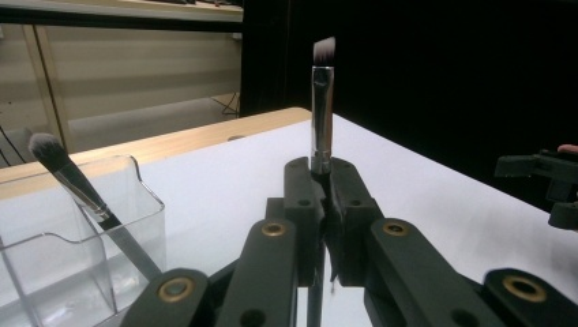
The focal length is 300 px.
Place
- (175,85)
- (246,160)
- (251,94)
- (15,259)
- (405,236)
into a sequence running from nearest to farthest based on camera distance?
(405,236) < (15,259) < (246,160) < (251,94) < (175,85)

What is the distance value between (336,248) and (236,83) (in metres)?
1.925

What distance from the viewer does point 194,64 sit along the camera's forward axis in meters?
1.609

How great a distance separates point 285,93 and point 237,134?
1045 mm

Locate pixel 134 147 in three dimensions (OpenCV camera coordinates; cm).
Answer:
(-24.2, -2.5, 45.9)

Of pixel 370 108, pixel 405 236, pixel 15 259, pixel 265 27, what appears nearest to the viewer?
pixel 405 236

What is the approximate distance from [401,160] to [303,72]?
3.234 ft

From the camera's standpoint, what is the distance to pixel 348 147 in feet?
1.785

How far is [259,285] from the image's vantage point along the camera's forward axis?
0.054 meters

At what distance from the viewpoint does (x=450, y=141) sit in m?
0.976

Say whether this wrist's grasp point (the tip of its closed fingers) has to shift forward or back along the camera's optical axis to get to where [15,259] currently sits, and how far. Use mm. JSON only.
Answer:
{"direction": "forward", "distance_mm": 37}

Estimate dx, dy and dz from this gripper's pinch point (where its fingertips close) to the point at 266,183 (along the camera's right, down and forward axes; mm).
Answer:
(-41, 19, 293)

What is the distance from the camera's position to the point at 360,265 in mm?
79

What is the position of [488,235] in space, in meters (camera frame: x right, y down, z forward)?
(0.265, 0.095, 0.390)

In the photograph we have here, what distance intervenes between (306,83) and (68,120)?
1066 mm

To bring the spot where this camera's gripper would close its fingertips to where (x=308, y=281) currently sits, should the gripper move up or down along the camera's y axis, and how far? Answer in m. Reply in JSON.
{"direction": "down", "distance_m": 0.025}

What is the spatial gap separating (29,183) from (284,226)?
0.669ft

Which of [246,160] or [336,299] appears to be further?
[246,160]

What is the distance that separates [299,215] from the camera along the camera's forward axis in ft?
0.254

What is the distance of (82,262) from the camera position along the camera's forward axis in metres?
0.179

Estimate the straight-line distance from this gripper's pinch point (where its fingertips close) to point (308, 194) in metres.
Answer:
0.031

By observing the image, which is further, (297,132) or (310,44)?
(310,44)

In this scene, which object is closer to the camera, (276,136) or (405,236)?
(405,236)

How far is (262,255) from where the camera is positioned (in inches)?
2.43

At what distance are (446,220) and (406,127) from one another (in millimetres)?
740

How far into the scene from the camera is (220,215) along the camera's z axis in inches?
13.20

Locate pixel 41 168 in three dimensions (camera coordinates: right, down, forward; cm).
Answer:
(-32.1, 0.6, 38.0)
